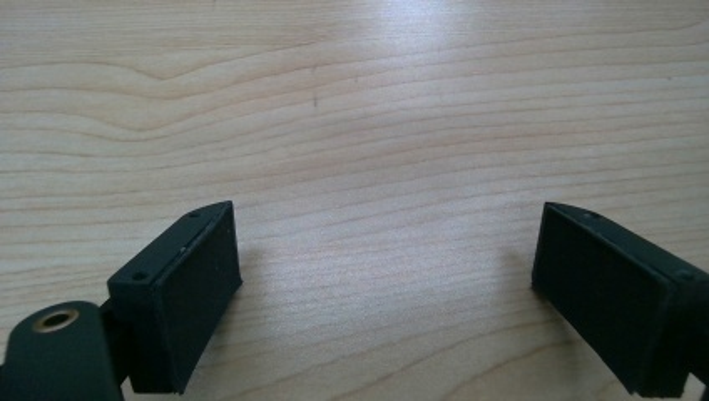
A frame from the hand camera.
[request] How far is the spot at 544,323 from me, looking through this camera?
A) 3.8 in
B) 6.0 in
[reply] A
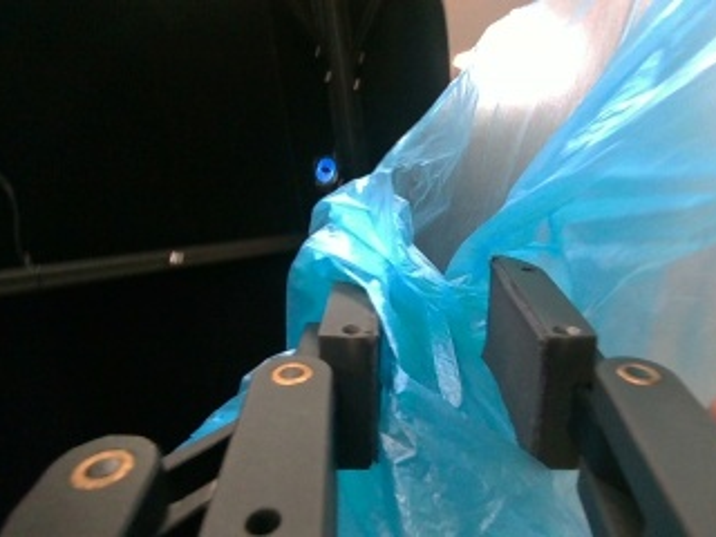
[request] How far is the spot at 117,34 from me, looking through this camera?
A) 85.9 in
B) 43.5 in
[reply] B
